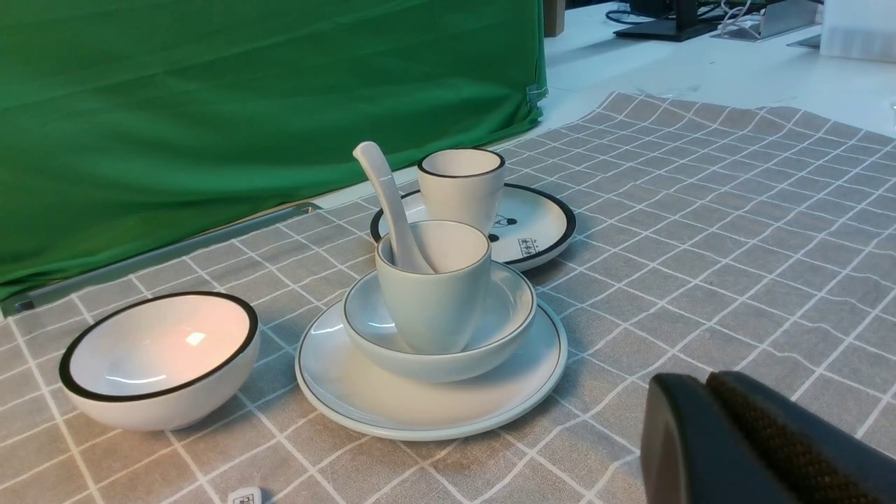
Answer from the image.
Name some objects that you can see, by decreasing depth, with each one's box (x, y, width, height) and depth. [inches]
- gray checkered tablecloth: [0, 93, 896, 411], 22.5 in
- green cloth: [0, 0, 545, 300], 22.4 in
- white spoon: [353, 141, 80, 132], 16.2 in
- white bowl black rim: [59, 291, 199, 111], 13.9 in

